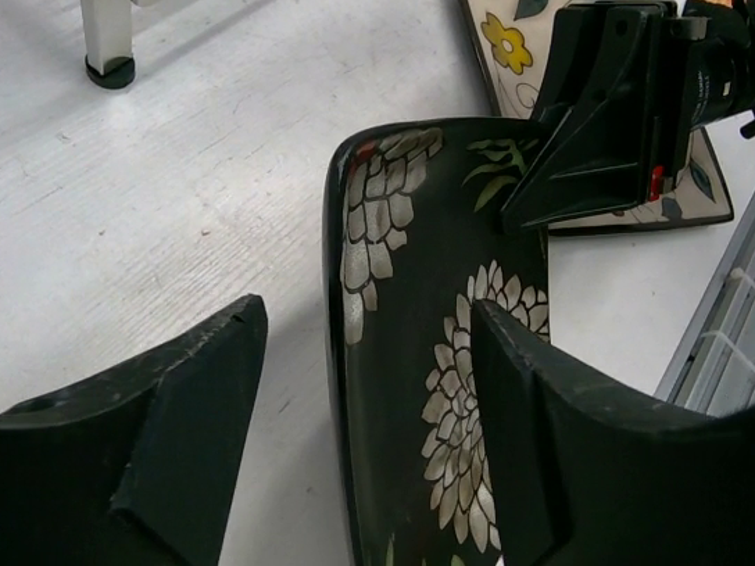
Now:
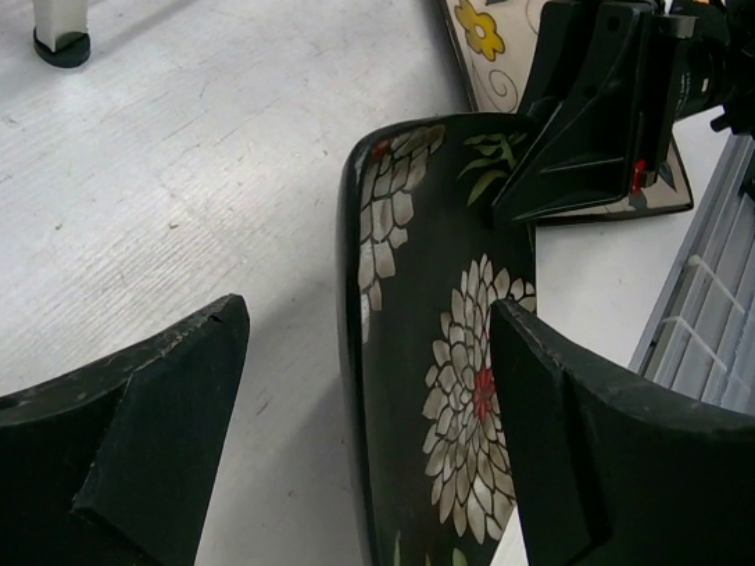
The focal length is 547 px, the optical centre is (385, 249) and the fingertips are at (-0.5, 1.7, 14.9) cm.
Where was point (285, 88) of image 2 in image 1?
[314, 103]
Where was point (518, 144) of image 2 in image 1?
[529, 150]
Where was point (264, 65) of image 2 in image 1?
[294, 83]
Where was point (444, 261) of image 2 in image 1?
[449, 265]
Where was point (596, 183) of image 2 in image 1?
[610, 189]
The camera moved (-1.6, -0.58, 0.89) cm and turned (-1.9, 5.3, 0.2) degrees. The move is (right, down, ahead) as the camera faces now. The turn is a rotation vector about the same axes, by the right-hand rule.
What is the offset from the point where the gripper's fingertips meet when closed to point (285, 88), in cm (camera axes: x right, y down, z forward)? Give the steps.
Match in image 1: (314, 103)
Lens distortion: small
Corrected for the turn = (314, 103) rotated by (1.9, -5.3, -0.2) degrees = (260, 81)
Disparity in x = 260 - 285 = -25 px
Pixels from centre = 260 - 385 = -125 px
Depth = (focal length * move right - pixels from centre * move ahead) / disparity = (547 * (-1.6) - (-125) * 0.89) / (-25) = (-875.2 - (-111.25)) / (-25) = -763.95 / (-25) = 30.6 cm
Right of the camera = (x - centre x) * depth / focal length = (285 - 385) * 30.6 / 547 = -5.6 cm
Down from the camera = (y - centre y) * depth / focal length = (88 - 249) * 30.6 / 547 = -9.0 cm
Offset = (right, down, depth) - fingertips = (-5.6, -9.0, 30.6) - (-0.5, 1.7, 14.9) = (-5.1, -10.7, 15.7) cm
Between the fingers? no
